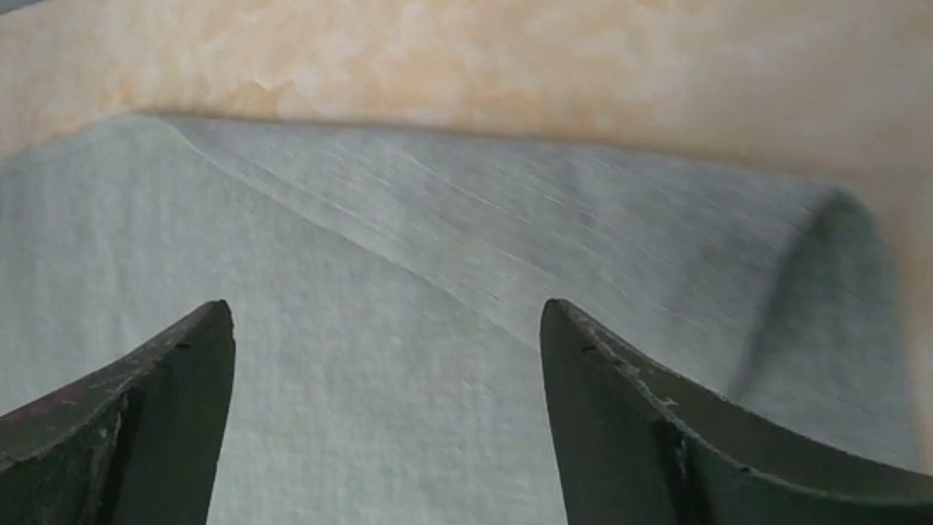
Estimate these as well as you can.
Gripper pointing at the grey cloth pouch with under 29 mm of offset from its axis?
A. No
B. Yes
A. No
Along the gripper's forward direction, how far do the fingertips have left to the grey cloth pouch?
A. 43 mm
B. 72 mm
B. 72 mm
